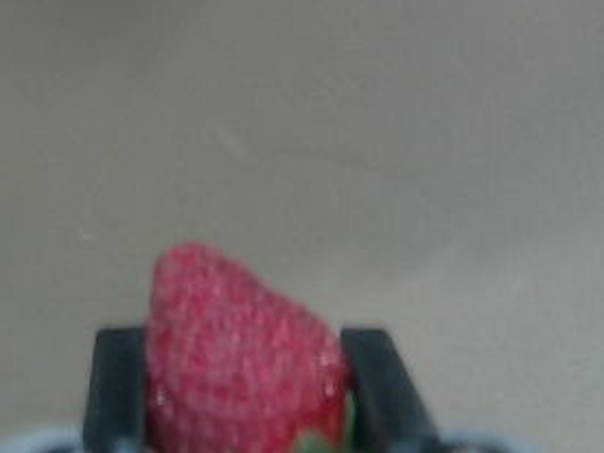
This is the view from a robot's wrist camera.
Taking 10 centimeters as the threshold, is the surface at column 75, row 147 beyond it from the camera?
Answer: Yes.
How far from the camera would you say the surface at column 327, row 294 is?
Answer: About 21.3 centimeters.
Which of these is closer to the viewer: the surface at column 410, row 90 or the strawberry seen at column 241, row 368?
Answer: The strawberry seen at column 241, row 368 is closer.
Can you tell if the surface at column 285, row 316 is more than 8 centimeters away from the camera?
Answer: Yes.
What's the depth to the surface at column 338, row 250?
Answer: 20.9 centimeters from the camera.
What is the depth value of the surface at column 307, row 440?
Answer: The surface at column 307, row 440 sits about 13.6 centimeters away.
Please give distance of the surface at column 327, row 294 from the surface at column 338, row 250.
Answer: Close to 1.0 centimeters.
